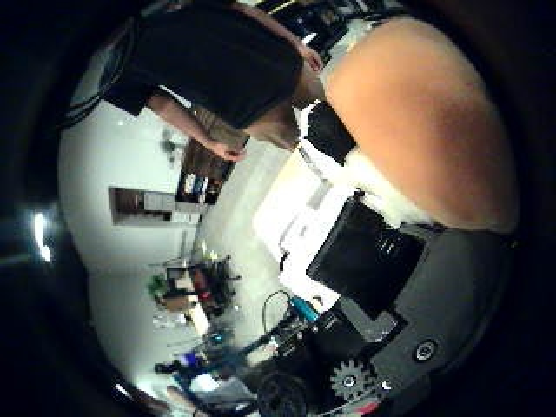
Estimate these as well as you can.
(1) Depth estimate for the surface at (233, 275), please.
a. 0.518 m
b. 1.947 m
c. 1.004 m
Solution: b.
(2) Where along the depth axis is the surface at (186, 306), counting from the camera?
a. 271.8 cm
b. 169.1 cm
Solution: b.
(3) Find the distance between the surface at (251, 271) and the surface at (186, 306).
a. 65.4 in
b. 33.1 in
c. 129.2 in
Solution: a.
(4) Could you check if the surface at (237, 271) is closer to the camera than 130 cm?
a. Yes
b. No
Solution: b.
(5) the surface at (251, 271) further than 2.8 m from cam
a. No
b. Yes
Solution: a.
